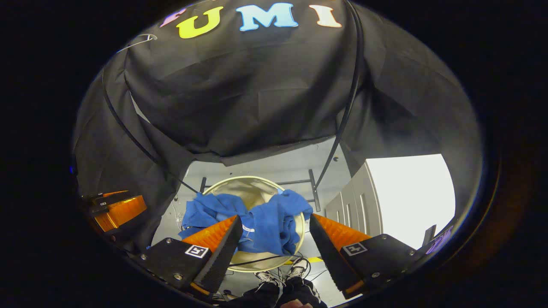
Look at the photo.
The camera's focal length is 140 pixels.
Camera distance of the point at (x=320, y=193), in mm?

about 895mm

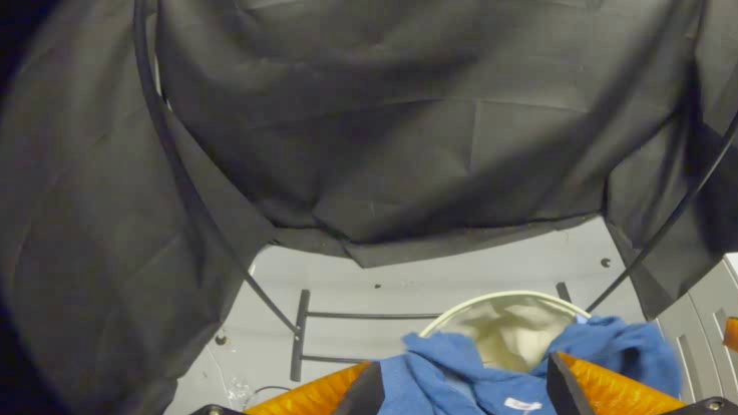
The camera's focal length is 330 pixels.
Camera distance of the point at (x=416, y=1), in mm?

about 603mm

